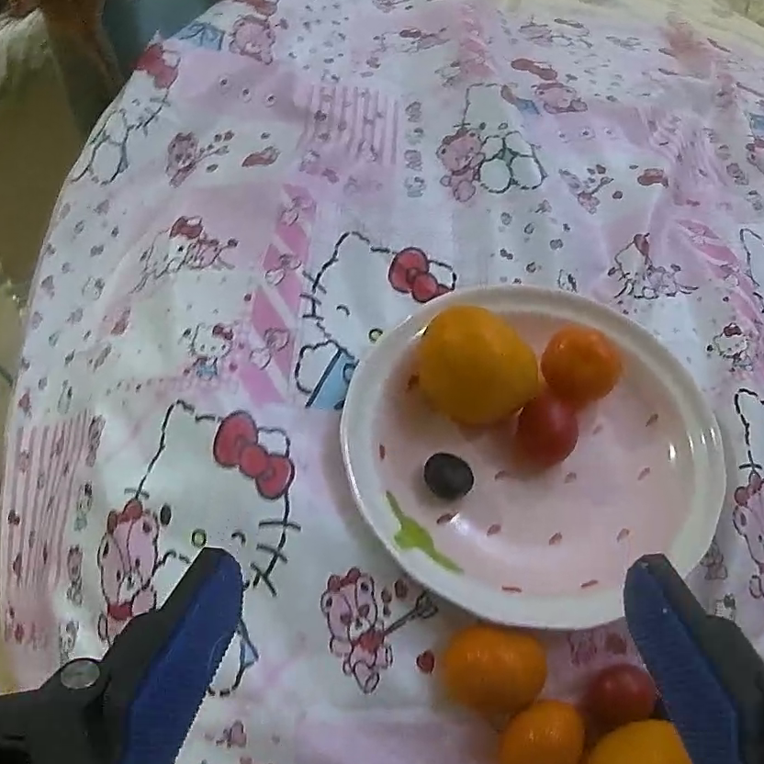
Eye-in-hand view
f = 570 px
### Teleop here, how wide is the cherry tomato so I can set the jaws?
~3.3 cm

### The small tangerine: how wide?
~4.3 cm

### Do you think the plate or the pink Hello Kitty cloth is closer to the camera?
the plate

### Based on this photo, what's the distance between the dark grape at (447, 477) and the pink Hello Kitty cloth at (613, 187)?
~29.1 cm

